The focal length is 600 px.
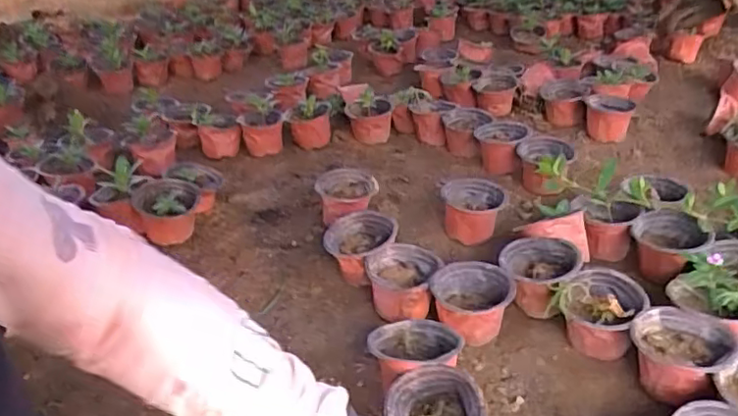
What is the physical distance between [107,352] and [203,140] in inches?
35.20

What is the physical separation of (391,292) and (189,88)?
3.879 ft

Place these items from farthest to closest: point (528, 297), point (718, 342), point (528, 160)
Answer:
point (528, 160)
point (528, 297)
point (718, 342)

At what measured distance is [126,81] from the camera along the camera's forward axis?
1.60m

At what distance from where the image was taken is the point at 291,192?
1.11 metres

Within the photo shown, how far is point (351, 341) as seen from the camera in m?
0.74

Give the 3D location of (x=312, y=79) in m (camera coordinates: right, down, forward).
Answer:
(-0.141, -0.319, 1.485)

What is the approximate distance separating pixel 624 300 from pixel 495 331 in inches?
6.20

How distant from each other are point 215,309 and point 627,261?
0.69 m

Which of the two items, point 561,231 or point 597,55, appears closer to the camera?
point 561,231

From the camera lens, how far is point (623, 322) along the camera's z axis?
655 millimetres

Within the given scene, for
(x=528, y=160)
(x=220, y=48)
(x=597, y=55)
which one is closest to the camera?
(x=528, y=160)

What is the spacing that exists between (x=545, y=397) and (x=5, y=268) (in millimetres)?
566

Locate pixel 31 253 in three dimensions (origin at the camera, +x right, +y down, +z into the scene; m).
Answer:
(-0.155, 0.021, 0.274)

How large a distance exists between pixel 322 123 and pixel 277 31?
2.338 feet

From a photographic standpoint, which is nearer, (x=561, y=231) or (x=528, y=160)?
(x=561, y=231)

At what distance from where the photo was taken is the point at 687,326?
65.4 cm

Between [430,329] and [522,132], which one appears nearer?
[430,329]

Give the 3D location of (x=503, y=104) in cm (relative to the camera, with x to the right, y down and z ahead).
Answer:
(30.2, -23.2, 133.4)

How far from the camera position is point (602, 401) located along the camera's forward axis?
2.106ft

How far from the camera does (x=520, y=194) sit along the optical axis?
41.36 inches

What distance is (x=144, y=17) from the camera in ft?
7.06

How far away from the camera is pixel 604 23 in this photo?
1830 millimetres
